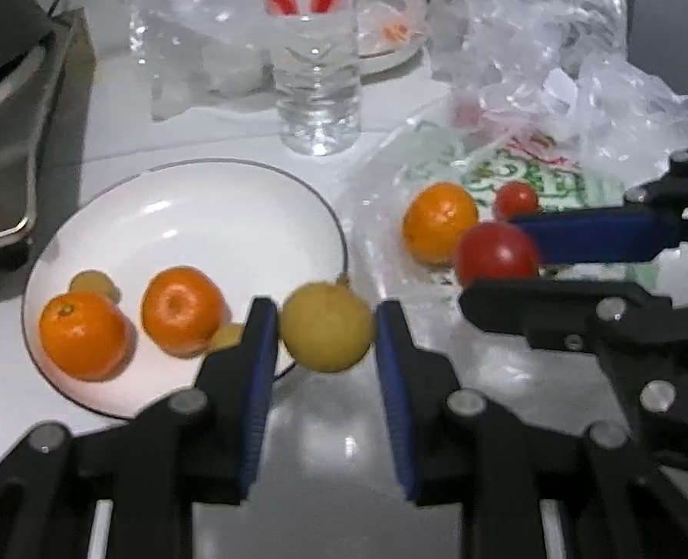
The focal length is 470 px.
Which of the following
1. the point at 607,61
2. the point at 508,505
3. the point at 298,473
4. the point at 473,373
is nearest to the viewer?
the point at 508,505

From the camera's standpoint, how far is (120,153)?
35.6 centimetres

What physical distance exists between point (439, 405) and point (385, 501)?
0.118 m

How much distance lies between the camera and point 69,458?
0.215ft

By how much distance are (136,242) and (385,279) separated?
162 mm

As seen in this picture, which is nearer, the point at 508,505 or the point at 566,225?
the point at 508,505

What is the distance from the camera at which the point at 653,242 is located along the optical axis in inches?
4.71

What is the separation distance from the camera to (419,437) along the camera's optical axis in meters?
0.079

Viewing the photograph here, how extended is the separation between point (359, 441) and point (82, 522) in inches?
5.79

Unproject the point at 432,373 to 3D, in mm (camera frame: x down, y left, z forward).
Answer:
(20, -18, 95)

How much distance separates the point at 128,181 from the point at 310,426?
0.191 m

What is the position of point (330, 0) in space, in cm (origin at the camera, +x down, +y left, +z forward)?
(-17.2, 0.7, 25.5)

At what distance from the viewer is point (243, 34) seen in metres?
0.315

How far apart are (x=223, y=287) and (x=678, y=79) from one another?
0.693m

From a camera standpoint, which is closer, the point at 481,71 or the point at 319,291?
the point at 319,291

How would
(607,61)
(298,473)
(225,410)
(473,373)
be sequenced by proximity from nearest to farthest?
(225,410) < (298,473) < (473,373) < (607,61)

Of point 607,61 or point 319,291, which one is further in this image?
point 607,61

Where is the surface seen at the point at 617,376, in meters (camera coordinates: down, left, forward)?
(0.023, -0.058, 0.087)

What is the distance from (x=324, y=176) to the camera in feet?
1.072

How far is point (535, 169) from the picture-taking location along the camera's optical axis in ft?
1.049

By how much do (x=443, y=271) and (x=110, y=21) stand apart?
21.49 inches

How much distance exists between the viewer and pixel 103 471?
6.7 cm

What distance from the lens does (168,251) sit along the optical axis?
270mm
